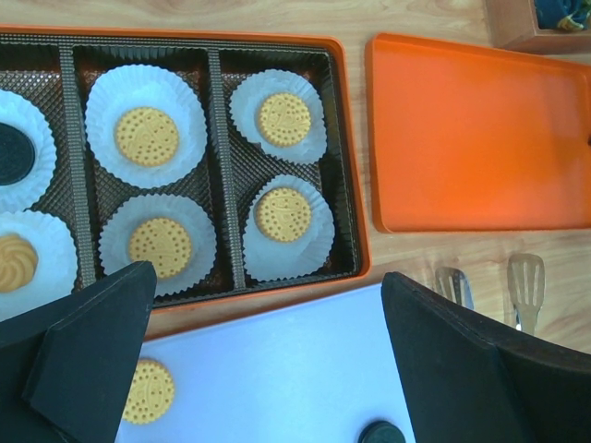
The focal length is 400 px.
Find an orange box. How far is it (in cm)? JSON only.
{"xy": [356, 242], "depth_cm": 33.2}
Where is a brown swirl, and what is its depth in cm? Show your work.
Location: (4, 262)
Edges: (1, 236), (6, 291)
Size in pixels = √((6 - 1)² + (291 - 236)²) = 55 px
Real size ≈ 3.9 cm
Depth = focal length · real size / size in pixels = 400 · 3.9 / 55 = 28.4 cm
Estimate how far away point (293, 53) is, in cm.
32.9
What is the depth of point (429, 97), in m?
0.420
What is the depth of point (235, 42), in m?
0.310
